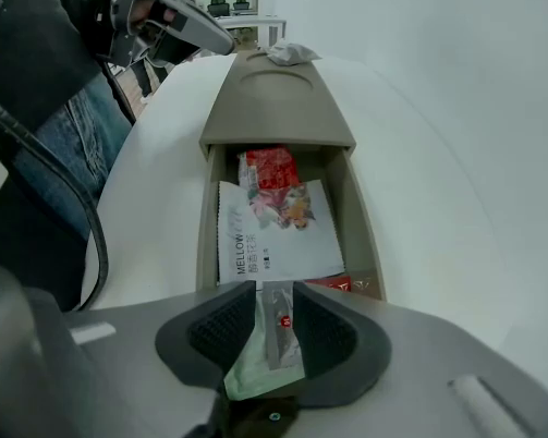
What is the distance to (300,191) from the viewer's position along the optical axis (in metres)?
0.139

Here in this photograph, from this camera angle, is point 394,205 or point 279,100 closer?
point 279,100

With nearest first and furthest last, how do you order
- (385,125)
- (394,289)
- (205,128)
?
(205,128)
(394,289)
(385,125)

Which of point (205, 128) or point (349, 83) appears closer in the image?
point (205, 128)

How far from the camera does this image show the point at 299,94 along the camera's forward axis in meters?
0.134

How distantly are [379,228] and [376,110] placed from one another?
247 millimetres

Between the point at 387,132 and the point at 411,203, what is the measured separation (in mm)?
135

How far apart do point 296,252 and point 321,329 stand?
60mm

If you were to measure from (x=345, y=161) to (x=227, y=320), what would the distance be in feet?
0.438

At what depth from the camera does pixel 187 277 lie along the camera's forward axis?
5.23 inches

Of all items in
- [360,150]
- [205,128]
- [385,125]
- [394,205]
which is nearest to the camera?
[205,128]

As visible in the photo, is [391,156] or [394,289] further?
[391,156]

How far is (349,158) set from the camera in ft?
0.377

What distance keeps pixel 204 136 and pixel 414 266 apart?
228mm

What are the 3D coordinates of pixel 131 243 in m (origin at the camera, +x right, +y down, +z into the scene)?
(-0.147, 0.028, 0.140)

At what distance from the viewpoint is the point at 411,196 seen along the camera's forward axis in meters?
0.169

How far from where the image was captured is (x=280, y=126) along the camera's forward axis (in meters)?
0.110

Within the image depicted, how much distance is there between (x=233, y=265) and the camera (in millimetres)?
110

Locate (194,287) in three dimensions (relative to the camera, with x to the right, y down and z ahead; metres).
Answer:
(-0.068, 0.059, 0.130)

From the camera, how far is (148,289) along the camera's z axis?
4.97 inches

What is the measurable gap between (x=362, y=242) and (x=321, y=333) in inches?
2.47

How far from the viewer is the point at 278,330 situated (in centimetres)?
10.5

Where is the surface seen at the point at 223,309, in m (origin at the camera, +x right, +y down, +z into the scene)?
(-0.026, 0.048, 0.079)
